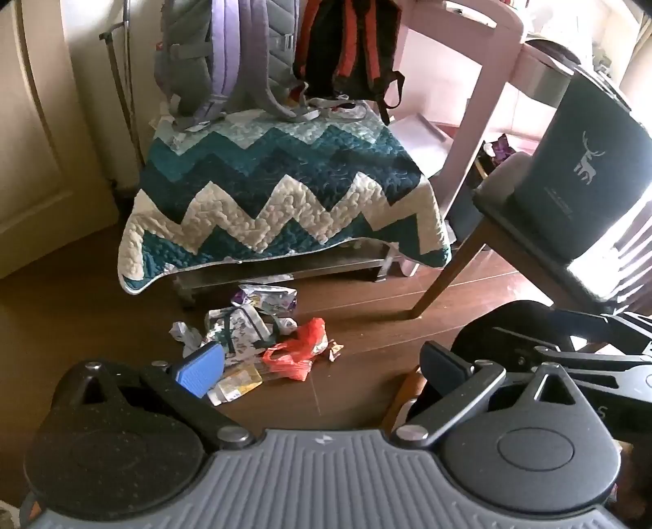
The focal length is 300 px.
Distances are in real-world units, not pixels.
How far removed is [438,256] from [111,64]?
1.006m

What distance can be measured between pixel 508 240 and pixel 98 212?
119.5cm

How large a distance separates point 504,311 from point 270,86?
0.689m

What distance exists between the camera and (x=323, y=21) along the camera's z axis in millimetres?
585

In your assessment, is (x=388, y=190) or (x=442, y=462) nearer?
(x=442, y=462)

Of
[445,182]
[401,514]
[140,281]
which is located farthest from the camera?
[445,182]

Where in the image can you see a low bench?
[286,269]

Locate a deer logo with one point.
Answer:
(586, 171)

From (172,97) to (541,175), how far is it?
2.607 ft

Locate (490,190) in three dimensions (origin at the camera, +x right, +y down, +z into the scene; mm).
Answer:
(319, -157, 510)

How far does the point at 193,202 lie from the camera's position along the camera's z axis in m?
0.485

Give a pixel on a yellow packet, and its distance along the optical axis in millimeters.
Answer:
[241, 387], 640 millimeters

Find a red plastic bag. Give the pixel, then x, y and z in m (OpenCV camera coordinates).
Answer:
(298, 352), at (-0.061, 0.182, 0.672)

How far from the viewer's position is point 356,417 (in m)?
0.669

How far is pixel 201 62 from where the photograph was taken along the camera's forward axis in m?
0.486

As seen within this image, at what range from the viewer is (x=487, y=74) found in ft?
1.376

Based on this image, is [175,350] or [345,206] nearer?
[345,206]

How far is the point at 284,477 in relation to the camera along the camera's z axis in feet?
0.156

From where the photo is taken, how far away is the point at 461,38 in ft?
1.547

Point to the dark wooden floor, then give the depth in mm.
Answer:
[366, 322], 824 mm

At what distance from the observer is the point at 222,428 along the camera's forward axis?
61 mm

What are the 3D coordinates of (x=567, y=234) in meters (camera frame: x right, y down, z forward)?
(0.408, -0.063, 0.389)

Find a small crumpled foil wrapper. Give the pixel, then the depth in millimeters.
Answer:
[334,350], 732 millimeters
